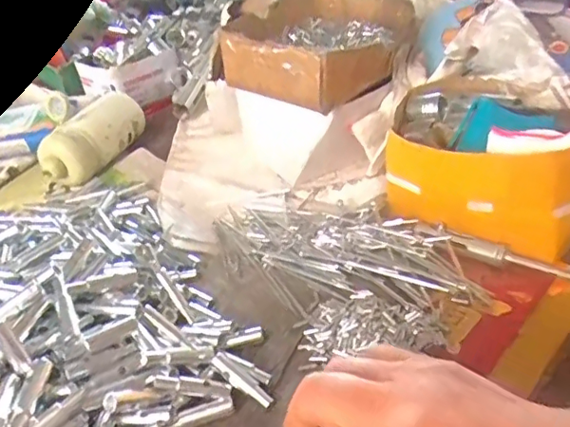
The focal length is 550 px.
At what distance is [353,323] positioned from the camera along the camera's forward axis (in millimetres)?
401

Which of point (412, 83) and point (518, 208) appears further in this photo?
point (412, 83)

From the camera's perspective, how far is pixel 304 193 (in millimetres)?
576

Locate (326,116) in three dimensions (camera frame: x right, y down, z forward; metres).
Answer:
(0.041, -0.096, 0.540)

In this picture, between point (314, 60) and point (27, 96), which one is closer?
point (314, 60)

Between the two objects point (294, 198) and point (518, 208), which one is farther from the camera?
point (294, 198)

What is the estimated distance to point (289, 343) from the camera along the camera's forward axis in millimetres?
406

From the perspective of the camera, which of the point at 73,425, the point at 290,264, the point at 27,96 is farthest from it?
the point at 27,96

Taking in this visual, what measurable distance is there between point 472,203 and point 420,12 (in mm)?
351

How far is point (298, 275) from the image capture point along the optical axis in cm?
46.7

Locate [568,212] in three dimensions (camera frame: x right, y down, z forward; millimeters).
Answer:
(211, -1, 406)

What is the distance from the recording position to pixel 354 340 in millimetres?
388

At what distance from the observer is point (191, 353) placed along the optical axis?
37.9 centimetres

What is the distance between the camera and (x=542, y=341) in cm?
38.3

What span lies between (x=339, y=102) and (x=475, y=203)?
183mm

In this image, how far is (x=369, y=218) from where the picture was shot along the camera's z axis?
1.612ft

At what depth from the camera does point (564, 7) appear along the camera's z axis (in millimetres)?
629

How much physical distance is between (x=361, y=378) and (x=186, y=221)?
33.1cm

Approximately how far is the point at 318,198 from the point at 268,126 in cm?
10.9

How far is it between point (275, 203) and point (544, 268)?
257 millimetres

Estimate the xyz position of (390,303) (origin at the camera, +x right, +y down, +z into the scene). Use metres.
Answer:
(0.081, 0.069, 0.421)

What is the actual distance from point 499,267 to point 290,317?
0.169 meters

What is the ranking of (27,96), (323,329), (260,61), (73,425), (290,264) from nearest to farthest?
(73,425) → (323,329) → (290,264) → (260,61) → (27,96)
